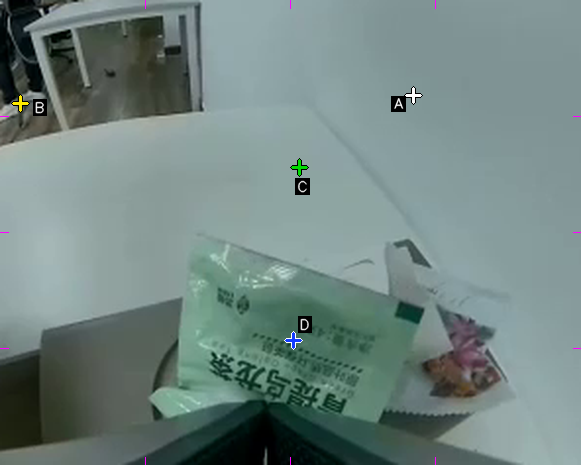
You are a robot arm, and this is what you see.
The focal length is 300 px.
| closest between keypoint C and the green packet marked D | the green packet marked D |
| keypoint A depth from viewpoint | 29cm |
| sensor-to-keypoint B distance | 200cm |
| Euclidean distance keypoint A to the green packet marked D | 29cm |
